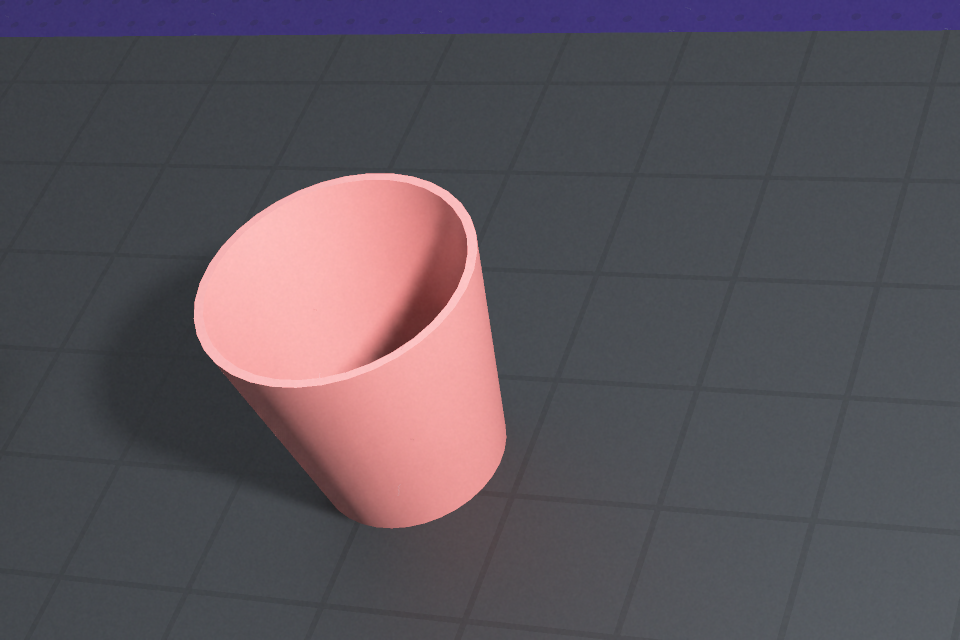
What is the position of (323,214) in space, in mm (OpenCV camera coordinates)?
(-50, -34, 713)

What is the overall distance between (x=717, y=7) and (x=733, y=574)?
1351mm

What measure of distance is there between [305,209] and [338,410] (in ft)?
0.272

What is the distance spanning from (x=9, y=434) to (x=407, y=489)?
17.6 cm

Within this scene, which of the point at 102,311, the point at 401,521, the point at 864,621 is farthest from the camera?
the point at 102,311

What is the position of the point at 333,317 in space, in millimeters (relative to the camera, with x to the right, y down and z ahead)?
(-48, -1, 732)

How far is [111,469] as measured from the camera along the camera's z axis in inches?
30.21

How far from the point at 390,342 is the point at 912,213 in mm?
179

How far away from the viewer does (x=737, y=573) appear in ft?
2.178

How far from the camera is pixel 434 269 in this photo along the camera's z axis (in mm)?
716

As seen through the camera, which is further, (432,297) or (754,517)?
(432,297)

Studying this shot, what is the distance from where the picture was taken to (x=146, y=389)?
2.594 ft

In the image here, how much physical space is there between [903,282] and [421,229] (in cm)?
15.8

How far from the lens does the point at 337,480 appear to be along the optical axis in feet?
2.278

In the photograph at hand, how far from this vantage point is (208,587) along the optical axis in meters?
0.718

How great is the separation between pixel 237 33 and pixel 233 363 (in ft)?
4.868

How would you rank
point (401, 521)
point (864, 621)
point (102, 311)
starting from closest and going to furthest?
point (864, 621) < point (401, 521) < point (102, 311)

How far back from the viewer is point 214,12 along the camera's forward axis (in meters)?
2.170

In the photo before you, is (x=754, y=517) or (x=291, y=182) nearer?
(x=754, y=517)

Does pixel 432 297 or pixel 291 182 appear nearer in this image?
pixel 432 297

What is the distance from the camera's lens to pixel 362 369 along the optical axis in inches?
25.43

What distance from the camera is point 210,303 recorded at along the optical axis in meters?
0.689

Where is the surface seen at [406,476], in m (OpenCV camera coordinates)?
(-0.023, 0.048, 0.689)
